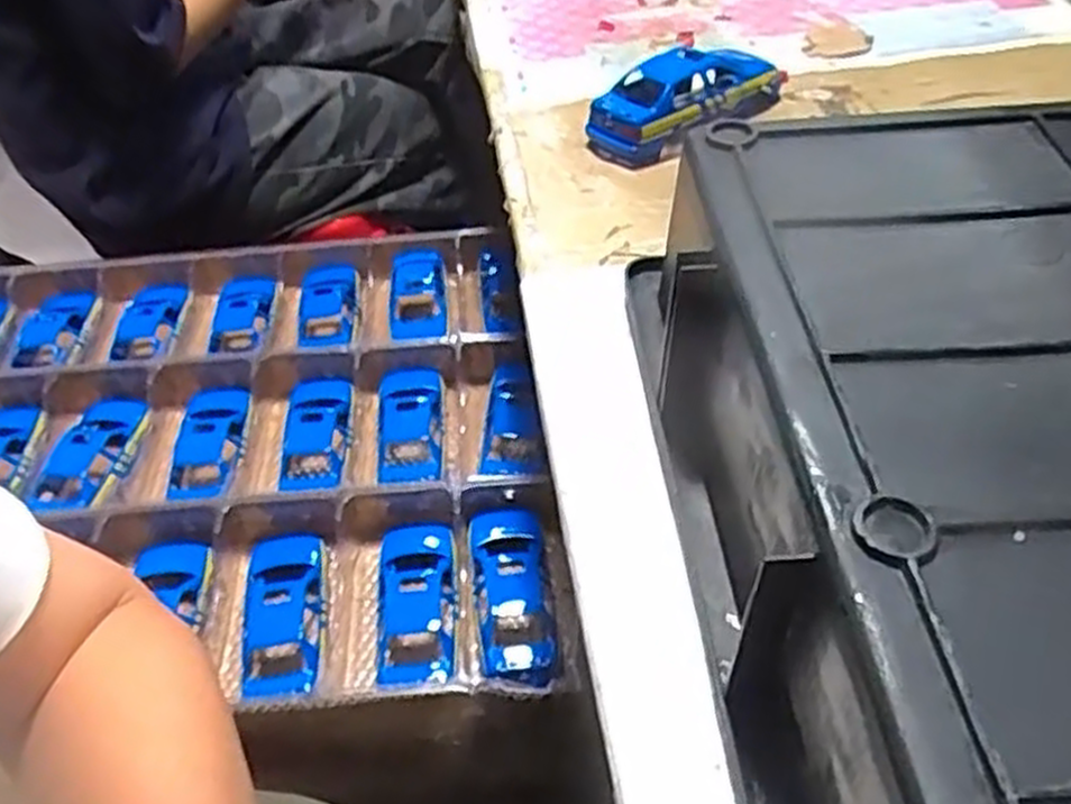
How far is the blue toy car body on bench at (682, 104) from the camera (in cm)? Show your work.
Opposite edges: (590, 148), (770, 62)
Actual size ≈ 12.1 cm
Size in pixels = √((770 − 590)² + (148 − 62)²) = 199 px
Focal length ≈ 900 px
Depth = focal length × actual size ÷ size in pixels = 900 × 12.1 ÷ 199 = 54.7 cm
